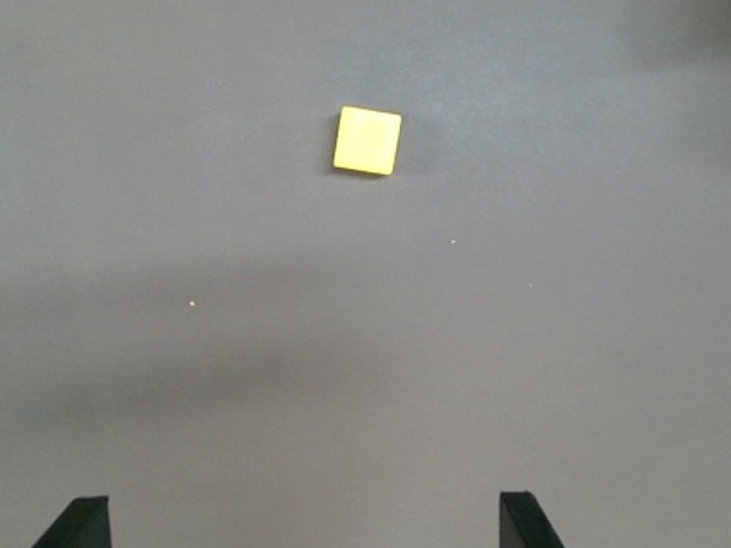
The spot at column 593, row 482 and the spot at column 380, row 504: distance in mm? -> 208
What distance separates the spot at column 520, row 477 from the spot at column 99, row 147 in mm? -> 499
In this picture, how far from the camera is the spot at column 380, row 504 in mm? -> 644
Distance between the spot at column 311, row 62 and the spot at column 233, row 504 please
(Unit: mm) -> 423
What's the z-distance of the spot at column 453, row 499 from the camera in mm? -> 645
